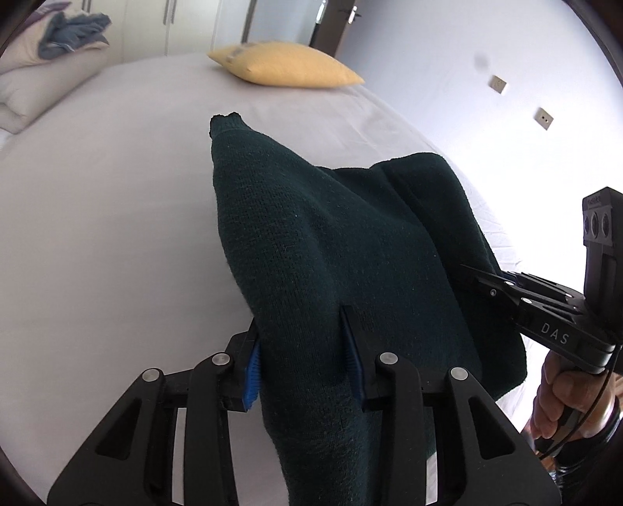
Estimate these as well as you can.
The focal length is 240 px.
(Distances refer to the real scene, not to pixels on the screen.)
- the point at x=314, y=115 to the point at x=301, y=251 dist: 49.1 centimetres.
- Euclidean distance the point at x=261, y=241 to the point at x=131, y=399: 7.4 centimetres.
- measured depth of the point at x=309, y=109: 49.5 centimetres.
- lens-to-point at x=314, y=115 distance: 47.8 centimetres.
